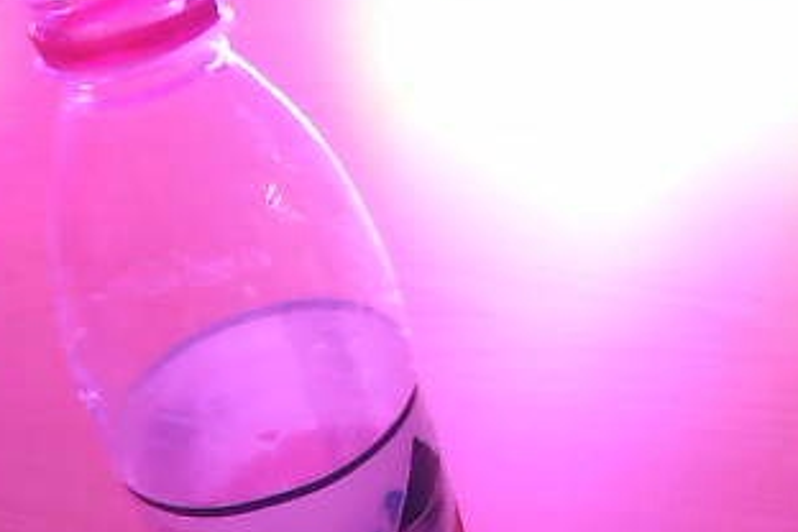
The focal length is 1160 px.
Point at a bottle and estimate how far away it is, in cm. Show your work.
Location: (231, 313)
Edge pixels: (97, 420), (406, 336)
Size in the image = √((406 − 97)² + (420 − 336)²) = 320 px
Real size ≈ 6.0 cm
Depth = focal length × real size / size in the image = 1160 × 6.0 / 320 = 21.8 cm
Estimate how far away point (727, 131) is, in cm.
57.5
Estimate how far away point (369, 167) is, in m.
0.619
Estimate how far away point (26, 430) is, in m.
0.474
